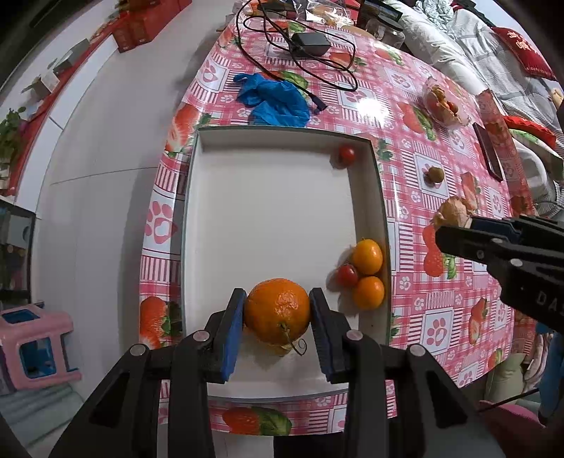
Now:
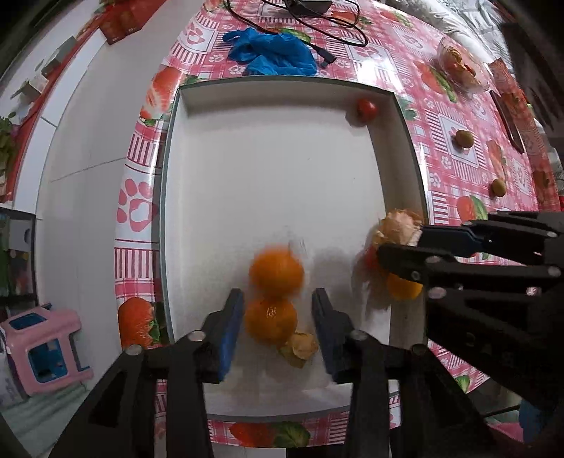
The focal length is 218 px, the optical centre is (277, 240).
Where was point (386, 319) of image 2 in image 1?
[356, 326]
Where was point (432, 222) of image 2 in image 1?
[397, 248]
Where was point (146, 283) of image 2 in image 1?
[163, 285]
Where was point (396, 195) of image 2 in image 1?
[365, 228]
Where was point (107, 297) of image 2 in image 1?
[120, 297]
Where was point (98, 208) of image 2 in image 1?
[117, 219]
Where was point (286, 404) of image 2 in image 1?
[272, 391]
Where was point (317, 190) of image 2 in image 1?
[302, 221]
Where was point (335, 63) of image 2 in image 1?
[326, 110]
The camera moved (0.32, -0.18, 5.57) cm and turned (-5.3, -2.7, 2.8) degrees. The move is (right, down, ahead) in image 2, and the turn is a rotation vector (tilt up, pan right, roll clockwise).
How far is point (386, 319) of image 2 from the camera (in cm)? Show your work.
In image 1: (356, 326)
Lens distortion: too large to triangulate
Depth ≈ 17.5 cm
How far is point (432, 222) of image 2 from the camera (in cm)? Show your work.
In image 1: (397, 248)
Lens distortion: too large to triangulate
Depth ≈ 18.5 cm
